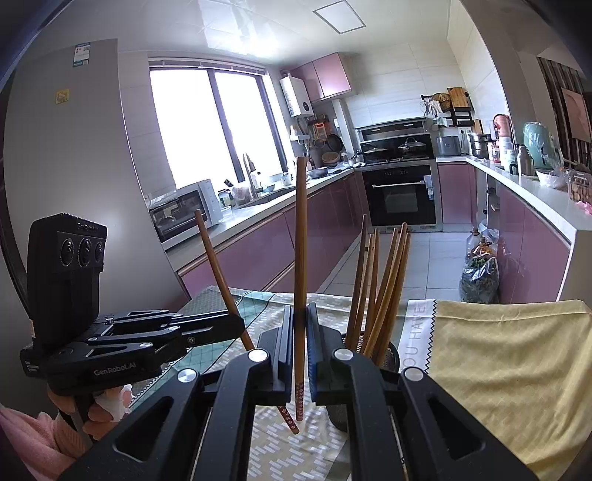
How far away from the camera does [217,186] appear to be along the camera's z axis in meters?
1.712

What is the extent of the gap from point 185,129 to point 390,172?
1963 millimetres

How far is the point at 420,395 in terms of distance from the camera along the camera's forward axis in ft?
0.176

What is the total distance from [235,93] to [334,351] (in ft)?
8.218

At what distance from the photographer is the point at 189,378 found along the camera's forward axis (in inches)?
2.50

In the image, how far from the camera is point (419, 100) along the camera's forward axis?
6.308 ft

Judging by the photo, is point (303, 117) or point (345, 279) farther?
point (303, 117)

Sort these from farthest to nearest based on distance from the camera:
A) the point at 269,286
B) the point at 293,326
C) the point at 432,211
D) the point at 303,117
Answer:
1. the point at 303,117
2. the point at 432,211
3. the point at 269,286
4. the point at 293,326

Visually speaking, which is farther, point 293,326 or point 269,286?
point 269,286

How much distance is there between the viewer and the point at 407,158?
2.037m

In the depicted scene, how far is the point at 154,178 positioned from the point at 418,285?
6.428 feet

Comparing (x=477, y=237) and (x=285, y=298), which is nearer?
(x=285, y=298)

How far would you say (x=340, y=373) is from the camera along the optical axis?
7.2cm

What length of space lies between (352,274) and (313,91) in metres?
2.247

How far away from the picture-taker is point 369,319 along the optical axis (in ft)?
0.714

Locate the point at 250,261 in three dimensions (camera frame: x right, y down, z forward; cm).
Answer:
(-23.0, 2.7, 111.0)

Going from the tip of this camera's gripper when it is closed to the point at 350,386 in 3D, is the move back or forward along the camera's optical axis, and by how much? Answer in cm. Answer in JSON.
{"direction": "back", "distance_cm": 6.6}

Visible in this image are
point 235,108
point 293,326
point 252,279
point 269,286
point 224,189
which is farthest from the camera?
point 235,108

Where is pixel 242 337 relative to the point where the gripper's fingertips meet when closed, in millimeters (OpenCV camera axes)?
(-41, 23, 27)

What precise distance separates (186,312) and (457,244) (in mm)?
2226

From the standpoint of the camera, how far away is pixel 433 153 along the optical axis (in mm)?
1925

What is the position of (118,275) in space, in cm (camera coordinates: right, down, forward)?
(-53.4, 5.7, 52.2)

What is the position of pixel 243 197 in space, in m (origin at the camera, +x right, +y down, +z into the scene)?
(-0.411, -0.451, 1.672)

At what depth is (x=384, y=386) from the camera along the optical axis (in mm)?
64

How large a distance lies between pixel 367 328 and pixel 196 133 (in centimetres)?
188.2

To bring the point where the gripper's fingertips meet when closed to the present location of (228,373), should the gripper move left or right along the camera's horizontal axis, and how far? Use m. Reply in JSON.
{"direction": "left", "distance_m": 0.025}

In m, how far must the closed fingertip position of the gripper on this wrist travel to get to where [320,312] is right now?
0.312
